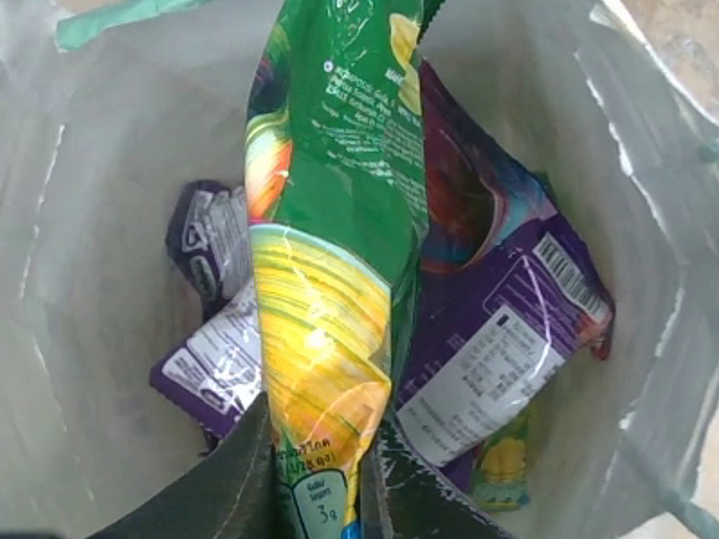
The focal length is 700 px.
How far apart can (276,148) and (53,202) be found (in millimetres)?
131

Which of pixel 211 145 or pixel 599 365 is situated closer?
pixel 599 365

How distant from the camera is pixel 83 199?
0.784 feet

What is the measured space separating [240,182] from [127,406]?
0.407ft

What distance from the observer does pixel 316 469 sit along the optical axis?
11.0 centimetres

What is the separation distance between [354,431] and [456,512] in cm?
3.1

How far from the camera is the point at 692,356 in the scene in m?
0.166

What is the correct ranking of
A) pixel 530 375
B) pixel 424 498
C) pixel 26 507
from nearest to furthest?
pixel 424 498 → pixel 26 507 → pixel 530 375

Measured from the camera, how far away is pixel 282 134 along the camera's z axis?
12.2cm

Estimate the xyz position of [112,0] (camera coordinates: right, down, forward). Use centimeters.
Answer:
(-15.1, -16.4, 43.1)

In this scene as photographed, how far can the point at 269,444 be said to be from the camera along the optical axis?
0.110 m

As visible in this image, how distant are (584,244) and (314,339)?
0.621 feet

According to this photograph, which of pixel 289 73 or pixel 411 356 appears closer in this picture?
pixel 289 73

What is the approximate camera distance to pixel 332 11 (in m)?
0.131

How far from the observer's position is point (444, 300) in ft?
0.873

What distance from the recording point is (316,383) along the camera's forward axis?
0.112m

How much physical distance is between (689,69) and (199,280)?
12.30 inches

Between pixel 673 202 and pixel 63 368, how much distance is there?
19.2 cm

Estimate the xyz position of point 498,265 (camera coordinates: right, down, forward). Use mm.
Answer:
(52, -1, 262)

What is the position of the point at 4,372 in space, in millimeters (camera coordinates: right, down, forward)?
(-105, 30, 205)

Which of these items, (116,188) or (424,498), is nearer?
(424,498)

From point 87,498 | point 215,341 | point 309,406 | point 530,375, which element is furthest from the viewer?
point 215,341

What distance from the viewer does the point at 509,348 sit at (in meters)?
0.255
